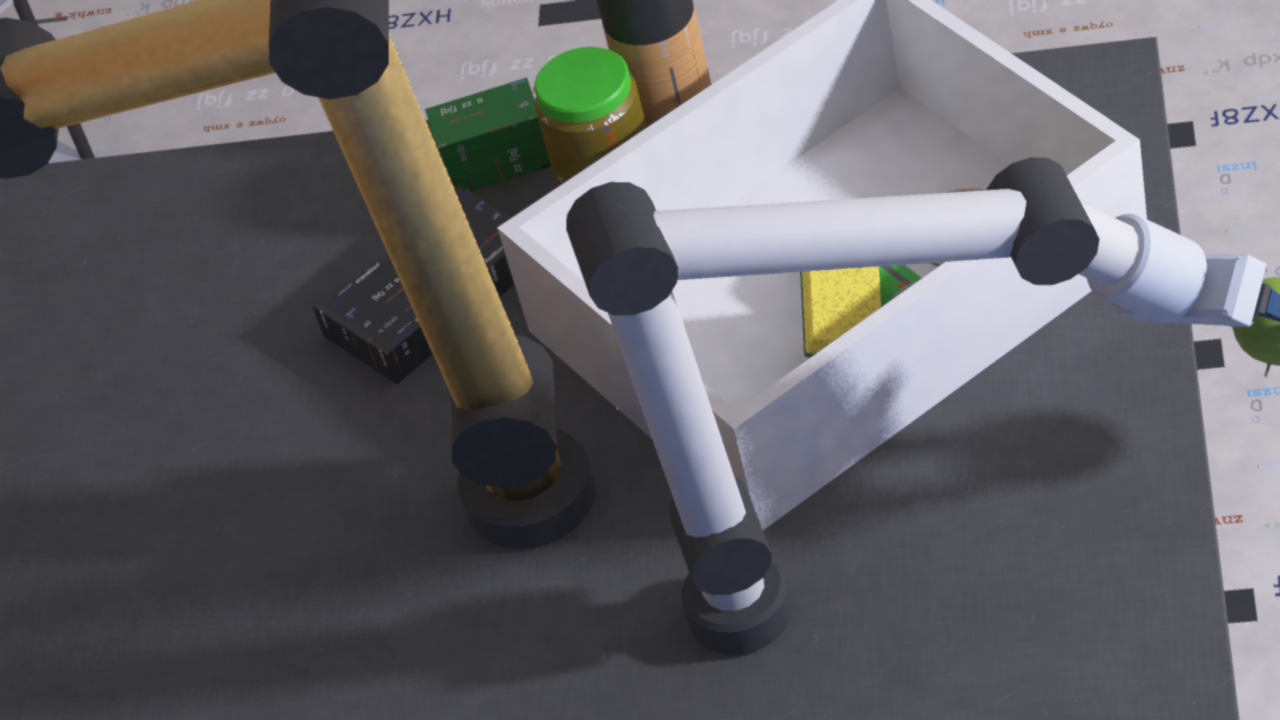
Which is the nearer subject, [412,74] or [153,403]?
[153,403]

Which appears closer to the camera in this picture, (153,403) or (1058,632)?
(1058,632)

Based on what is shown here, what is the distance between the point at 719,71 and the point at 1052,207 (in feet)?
6.255

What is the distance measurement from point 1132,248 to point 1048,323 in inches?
12.76

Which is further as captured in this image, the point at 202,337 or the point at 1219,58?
the point at 1219,58

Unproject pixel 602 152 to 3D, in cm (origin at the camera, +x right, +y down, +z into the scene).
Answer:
(-3.0, -16.6, 249.3)

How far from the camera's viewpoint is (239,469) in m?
2.477

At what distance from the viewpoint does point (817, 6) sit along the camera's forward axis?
3.984 m

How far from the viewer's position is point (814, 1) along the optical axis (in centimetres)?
399.2

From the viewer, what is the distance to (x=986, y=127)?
2542mm

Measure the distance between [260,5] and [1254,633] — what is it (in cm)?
155.6

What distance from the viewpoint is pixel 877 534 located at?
2.315 meters

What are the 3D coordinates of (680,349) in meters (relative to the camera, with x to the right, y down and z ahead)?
(0.027, -0.007, 2.054)

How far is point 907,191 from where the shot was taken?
2546 millimetres

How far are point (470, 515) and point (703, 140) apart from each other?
0.375 metres

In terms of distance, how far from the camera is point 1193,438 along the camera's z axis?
2322mm

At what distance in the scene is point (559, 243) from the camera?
2.470m
